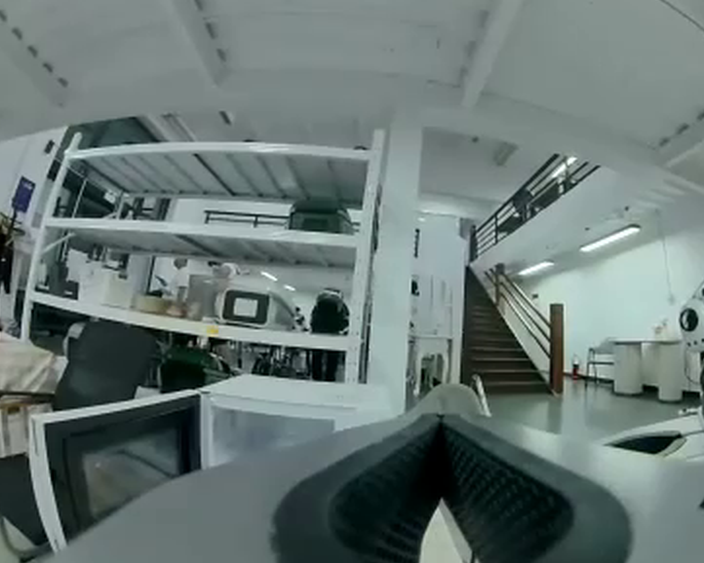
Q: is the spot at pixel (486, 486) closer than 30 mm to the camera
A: no
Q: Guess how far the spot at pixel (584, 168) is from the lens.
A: 289.4 cm
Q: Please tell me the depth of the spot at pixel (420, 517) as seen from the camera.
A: 8.8 cm
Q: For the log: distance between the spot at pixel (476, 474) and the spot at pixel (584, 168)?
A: 436.3 cm
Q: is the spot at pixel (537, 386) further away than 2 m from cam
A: yes
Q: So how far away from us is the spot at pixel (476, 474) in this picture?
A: 7.7 cm
